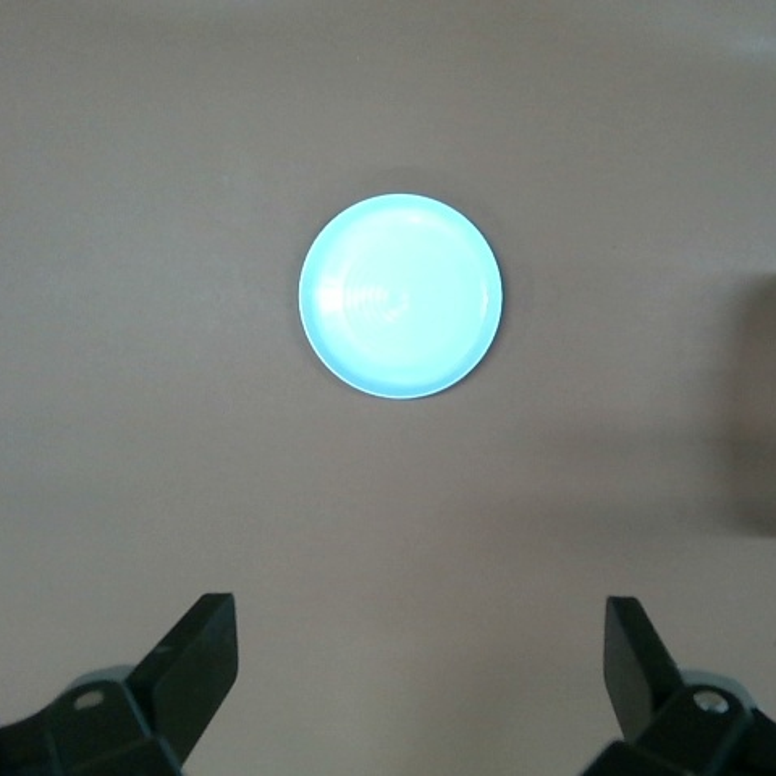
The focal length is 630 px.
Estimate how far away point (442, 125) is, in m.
0.579
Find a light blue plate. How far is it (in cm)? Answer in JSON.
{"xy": [401, 278], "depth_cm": 58.0}
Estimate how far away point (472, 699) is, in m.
0.622
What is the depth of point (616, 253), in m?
0.592
